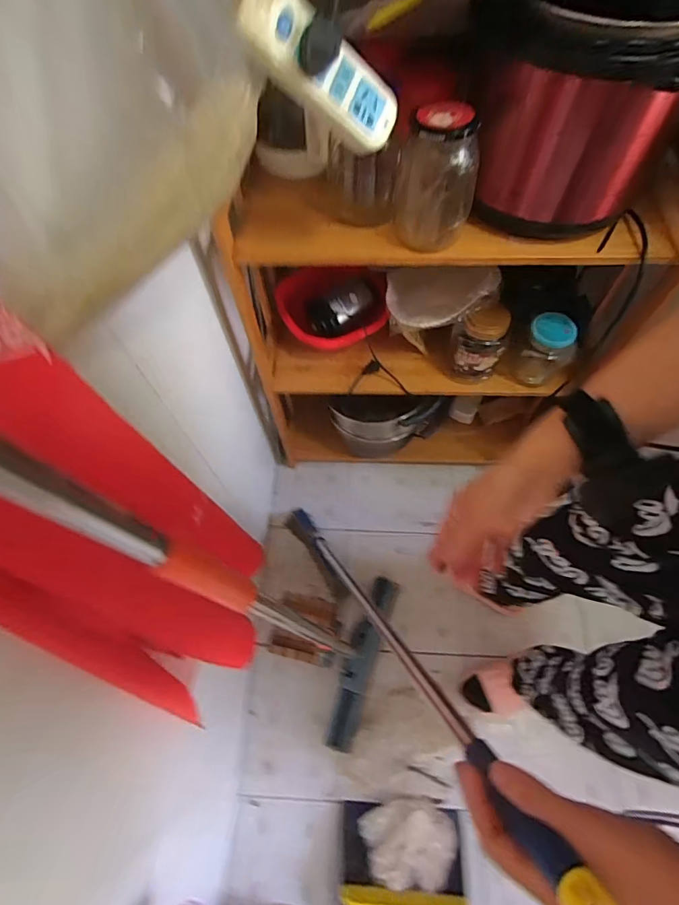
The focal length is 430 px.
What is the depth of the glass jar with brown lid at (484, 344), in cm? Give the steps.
Endpoints: (484, 303), (484, 377)
Real size ≈ 14.3 cm
Size in pixels = 377 − 303 = 74 px
Distance from the camera = focal length × real size ÷ size in pixels = 430 × 14.3 ÷ 74 = 83.1 cm
